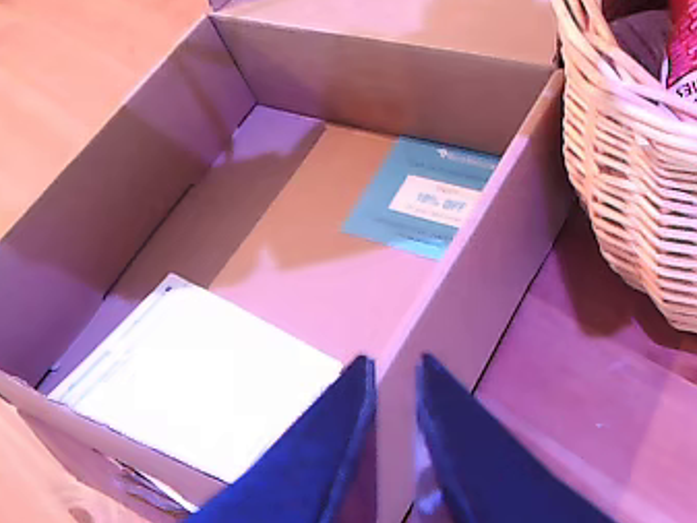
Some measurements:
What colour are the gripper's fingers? Blue
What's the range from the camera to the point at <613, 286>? 14.7 in
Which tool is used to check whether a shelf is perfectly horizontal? A spirit level
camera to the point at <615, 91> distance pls 10.7 in
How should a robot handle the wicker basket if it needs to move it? Grip it gently by its rim and keep it upright so the contents don't spill.
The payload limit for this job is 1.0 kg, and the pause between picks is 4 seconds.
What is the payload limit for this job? 1.0 kg
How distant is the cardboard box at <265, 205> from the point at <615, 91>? 8.9 in
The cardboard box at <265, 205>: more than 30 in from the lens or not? no
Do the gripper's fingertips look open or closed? They look at least partly open, with a gap between the tips.
